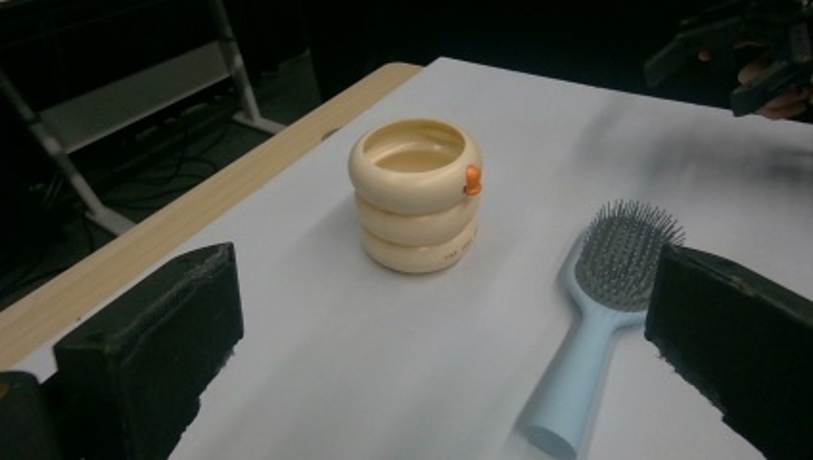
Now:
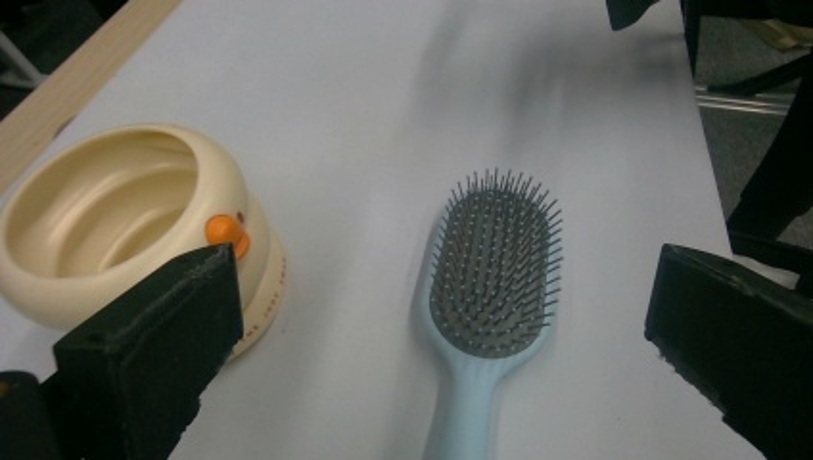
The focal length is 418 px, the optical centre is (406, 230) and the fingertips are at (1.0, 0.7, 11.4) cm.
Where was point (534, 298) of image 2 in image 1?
[653, 282]
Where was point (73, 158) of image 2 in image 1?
[390, 127]
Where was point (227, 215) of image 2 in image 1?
[476, 169]
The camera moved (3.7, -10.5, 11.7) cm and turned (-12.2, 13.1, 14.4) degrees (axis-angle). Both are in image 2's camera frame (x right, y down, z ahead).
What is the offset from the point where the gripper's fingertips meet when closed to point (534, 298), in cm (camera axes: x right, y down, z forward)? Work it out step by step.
In image 1: (653, 282)
Lens distortion: small
With the camera's turn undone = (653, 282) rotated by (12.2, -13.1, -14.4) degrees = (534, 146)
Shift in y = 146 - 298 = -152 px
Pixels from centre = 146 - 230 = -84 px
Depth = (focal length * move down - pixels from centre * move ahead) / shift = (418 * (-10.5) - (-84) * 11.7) / (-152) = (-4389 - (-982.8)) / (-152) = -3406.2 / (-152) = 22.4 cm
Right of the camera = (x - centre x) * depth / focal length = (534 - 406) * 22.4 / 418 = 6.9 cm
Down from the camera = (y - centre y) * depth / focal length = (298 - 230) * 22.4 / 418 = 3.6 cm
From the fingertips = (right, down, depth) - fingertips = (6.9, 3.6, 22.4) - (1.0, 0.7, 11.4) = (5.9, 2.9, 11.0) cm
If I closed now, would that point be between the fingertips? no
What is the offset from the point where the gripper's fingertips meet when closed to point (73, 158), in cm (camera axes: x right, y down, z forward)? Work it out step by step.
In image 1: (390, 127)
Lens distortion: small
With the camera's turn undone = (390, 127) rotated by (12.2, -13.1, -14.4) degrees = (246, 40)
Shift in x = 246 - 73 = 173 px
Pixels from centre = 246 - 406 = -160 px
Depth = (focal length * move right - pixels from centre * move ahead) / shift = (418 * 3.7 - (-160) * 11.7) / 173 = (1546.6 - (-1872)) / 173 = 3418.6 / 173 = 19.8 cm
Right of the camera ~ -16.0 cm
Down from the camera ~ -3.5 cm
From the fingertips = (right, down, depth) - fingertips = (-16.0, -3.5, 19.8) - (1.0, 0.7, 11.4) = (-17.0, -4.2, 8.4) cm
If I closed now, would that point be between the fingertips? no
